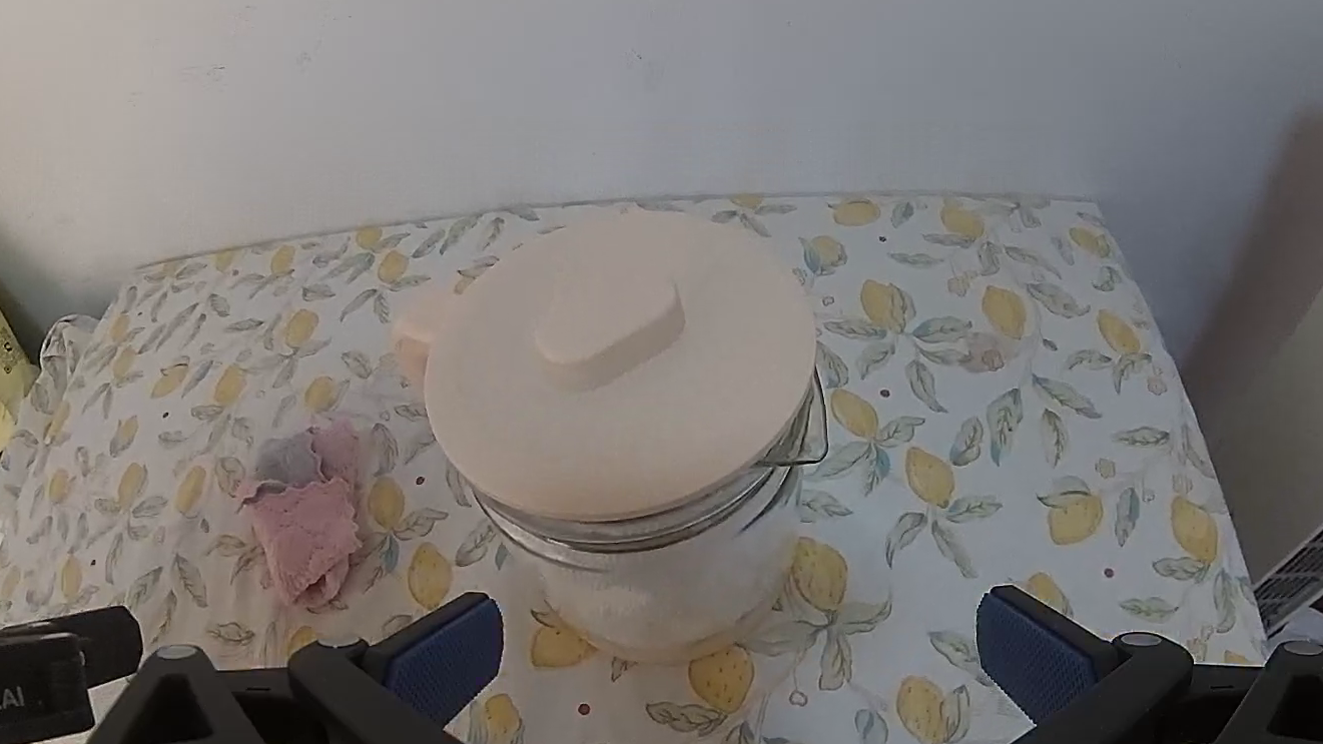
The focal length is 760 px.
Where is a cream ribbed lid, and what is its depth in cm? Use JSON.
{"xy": [634, 357], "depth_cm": 26.2}
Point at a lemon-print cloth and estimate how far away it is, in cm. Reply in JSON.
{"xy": [1012, 421], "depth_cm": 44.5}
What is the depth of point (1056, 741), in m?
0.07
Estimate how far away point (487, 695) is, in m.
0.36
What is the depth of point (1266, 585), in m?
0.56
